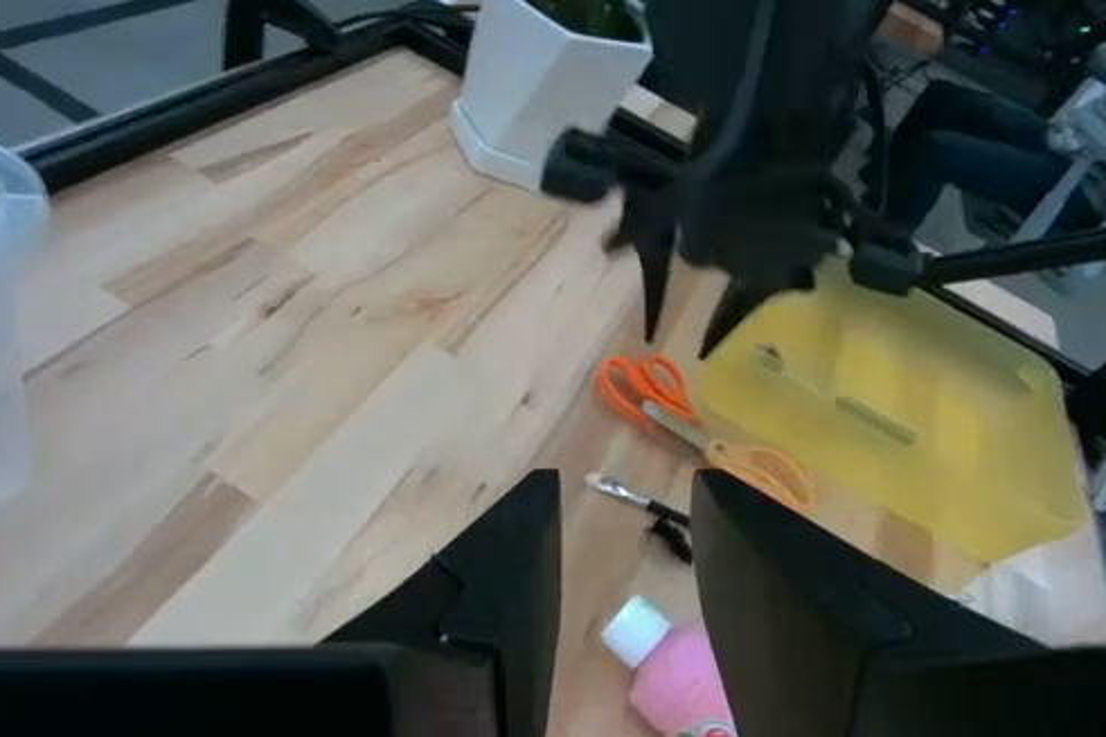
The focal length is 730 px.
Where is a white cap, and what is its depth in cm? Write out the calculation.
Location: (638, 627)
Edge pixels: (614, 653), (657, 610)
Span in pixels = √((657 - 614)² + (653 - 610)²) = 61 px
Real span ≈ 2.8 cm
Distance = focal length × real span / span in pixels = 730 × 2.8 / 61 = 33.5 cm
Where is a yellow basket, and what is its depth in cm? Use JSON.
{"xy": [868, 379], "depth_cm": 58.8}
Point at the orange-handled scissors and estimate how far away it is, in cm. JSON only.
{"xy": [643, 379], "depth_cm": 49.1}
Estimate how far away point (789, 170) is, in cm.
27.4
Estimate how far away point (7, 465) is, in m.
0.306
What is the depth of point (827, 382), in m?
0.567
